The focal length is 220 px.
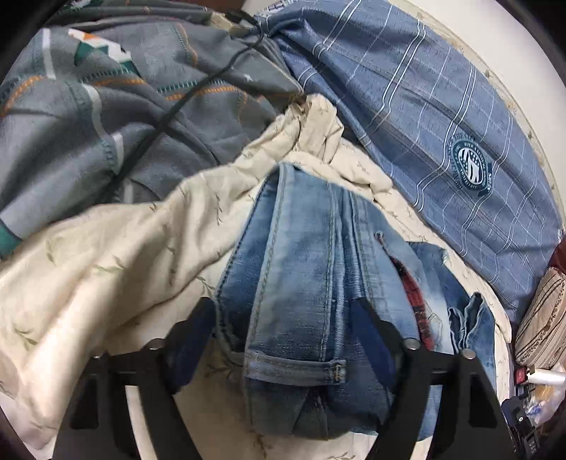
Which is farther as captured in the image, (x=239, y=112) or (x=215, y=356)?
(x=239, y=112)

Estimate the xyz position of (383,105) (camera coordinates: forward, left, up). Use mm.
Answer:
(298, -179, 244)

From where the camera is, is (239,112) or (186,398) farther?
(239,112)

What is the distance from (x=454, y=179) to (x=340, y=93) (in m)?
0.283

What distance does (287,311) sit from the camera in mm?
109

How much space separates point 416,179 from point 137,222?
44.2 cm

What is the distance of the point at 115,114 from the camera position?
8.9cm

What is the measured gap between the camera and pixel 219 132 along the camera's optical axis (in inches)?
7.42

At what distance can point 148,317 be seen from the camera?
10.6cm

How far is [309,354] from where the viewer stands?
0.098 m

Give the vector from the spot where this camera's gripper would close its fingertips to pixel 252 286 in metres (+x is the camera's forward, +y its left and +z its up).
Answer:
(0.003, 0.018, 0.008)

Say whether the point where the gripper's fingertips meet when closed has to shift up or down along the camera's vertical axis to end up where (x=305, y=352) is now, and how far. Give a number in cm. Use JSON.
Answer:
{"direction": "down", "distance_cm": 1.9}

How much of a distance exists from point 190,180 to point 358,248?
5.11 inches

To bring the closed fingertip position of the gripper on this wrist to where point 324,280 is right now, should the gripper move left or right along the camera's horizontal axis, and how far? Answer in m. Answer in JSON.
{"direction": "right", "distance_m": 0.025}

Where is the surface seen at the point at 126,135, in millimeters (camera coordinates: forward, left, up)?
(100, 100, 70)

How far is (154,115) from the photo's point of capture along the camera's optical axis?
0.387ft

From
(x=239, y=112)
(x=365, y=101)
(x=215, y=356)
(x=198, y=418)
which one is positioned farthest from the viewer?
(x=365, y=101)

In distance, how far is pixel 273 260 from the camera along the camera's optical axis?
121 millimetres

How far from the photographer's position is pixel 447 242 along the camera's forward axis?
35.0cm

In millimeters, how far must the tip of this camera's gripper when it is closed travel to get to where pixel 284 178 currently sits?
81

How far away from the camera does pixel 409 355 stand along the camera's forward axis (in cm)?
6.2

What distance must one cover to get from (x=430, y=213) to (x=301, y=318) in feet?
1.245

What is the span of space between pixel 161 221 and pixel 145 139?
2.69 inches

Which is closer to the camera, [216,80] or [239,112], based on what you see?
[216,80]

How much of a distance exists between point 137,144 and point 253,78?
20.5 cm

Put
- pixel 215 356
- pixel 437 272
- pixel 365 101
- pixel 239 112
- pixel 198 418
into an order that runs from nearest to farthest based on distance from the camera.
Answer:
pixel 198 418, pixel 215 356, pixel 239 112, pixel 437 272, pixel 365 101

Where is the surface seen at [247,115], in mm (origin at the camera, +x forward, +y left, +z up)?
(224, 41, 152)
